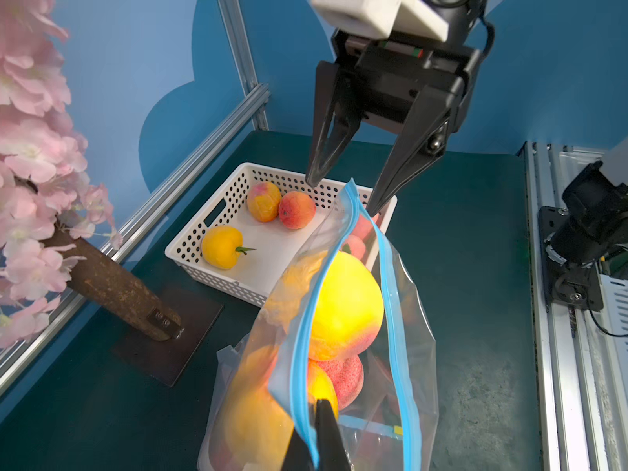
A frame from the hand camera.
What distance is the surface at (124, 223) from the camera at? Roughly is fine. Say it as you would aloud.
Answer:
five hundred seven millimetres
Is it more than 100 millimetres from the camera to the surface at (418, 156)?
Answer:
yes
Does the surface at (2, 139) lie farther from the camera than the surface at (228, 81)?
Answer:
no
I'd like to know the distance between the surface at (345, 42) and the surface at (2, 139). Roughly is fine. Say it as you would aloud.
Answer:
two hundred forty-three millimetres
Need depth of the surface at (512, 102) from the camera. Roughly is fine. Say it as you would aloud.
Answer:
five hundred sixty-seven millimetres
I wonder if the surface at (345, 42) is further away from the camera than the surface at (102, 276).
Answer:
no
Can you estimate how far the surface at (228, 81) is from the surface at (418, 156)? Roughly is fine. Say it as you would aloud.
Answer:
six hundred forty-one millimetres
